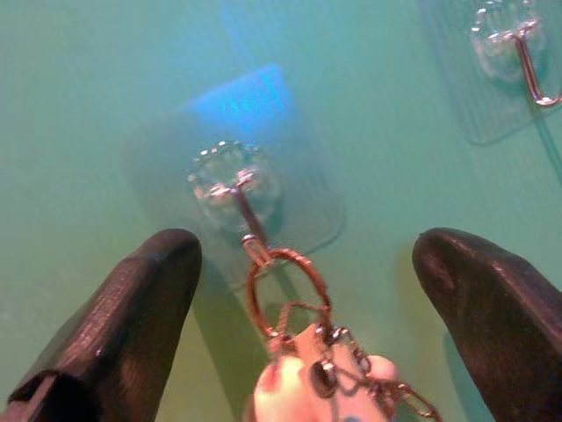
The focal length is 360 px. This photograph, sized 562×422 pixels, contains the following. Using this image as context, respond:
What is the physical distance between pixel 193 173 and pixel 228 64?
0.122 feet

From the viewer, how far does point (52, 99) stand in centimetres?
11.2

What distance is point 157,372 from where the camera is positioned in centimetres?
7.2

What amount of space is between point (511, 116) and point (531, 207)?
35 mm

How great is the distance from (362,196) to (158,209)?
6.9cm

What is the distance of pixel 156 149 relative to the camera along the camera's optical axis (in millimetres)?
116

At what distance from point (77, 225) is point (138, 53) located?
0.059m

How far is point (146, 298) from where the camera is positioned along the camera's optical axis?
6.7cm

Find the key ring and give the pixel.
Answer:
(286, 291)

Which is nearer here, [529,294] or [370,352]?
[529,294]

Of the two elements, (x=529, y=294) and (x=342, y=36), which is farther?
(x=342, y=36)

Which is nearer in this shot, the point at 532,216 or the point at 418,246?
the point at 418,246

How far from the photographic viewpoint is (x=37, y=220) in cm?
11.5

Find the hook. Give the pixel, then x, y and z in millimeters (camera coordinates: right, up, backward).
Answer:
[239,199], at (-15, 4, -118)

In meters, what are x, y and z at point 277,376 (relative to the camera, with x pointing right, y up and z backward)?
(-0.002, -0.042, -0.090)

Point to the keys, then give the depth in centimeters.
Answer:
[326, 383], 8.5 centimeters

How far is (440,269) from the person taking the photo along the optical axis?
0.304 ft

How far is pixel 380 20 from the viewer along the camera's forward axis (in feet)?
0.396

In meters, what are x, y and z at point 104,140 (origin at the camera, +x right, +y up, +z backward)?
(-0.058, 0.022, -0.114)

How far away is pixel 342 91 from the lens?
121mm
